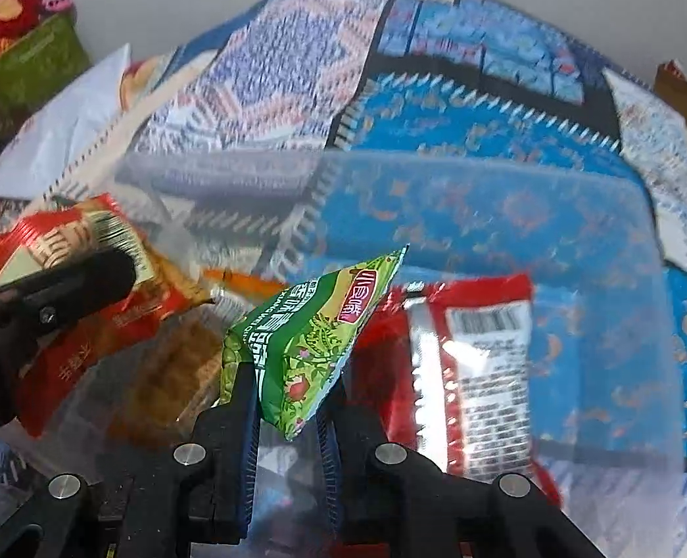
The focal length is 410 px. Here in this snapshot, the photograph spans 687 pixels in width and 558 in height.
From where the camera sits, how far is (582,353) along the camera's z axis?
0.173m

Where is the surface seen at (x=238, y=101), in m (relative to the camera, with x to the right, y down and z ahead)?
(-0.085, -0.151, 0.313)

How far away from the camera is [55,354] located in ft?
0.379

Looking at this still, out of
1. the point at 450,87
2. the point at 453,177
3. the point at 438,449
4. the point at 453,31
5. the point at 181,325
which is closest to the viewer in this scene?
the point at 438,449

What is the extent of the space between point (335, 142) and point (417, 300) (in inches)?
5.71

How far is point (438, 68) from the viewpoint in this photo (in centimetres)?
29.4

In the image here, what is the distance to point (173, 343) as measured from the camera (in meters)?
0.172

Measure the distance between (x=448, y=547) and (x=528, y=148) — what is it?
0.252 meters

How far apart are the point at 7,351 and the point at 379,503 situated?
0.271 feet

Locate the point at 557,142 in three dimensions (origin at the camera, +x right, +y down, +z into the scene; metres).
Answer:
(0.156, -0.096, 0.252)

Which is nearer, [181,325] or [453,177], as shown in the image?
[181,325]

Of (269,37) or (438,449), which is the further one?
(269,37)

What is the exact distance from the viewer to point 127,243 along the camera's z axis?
13.3cm

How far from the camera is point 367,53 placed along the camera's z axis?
1.027ft

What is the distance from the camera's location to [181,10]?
1076 millimetres

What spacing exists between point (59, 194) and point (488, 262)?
0.329 meters

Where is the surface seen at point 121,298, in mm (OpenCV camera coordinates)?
(-70, 6, 115)

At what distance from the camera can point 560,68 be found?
300mm

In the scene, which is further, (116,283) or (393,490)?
(116,283)

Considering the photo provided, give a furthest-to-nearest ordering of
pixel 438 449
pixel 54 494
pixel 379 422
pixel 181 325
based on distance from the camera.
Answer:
pixel 181 325 > pixel 438 449 > pixel 379 422 > pixel 54 494

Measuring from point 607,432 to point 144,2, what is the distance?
1567 millimetres

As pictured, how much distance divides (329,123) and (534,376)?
21.5cm

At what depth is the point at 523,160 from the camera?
0.774 ft
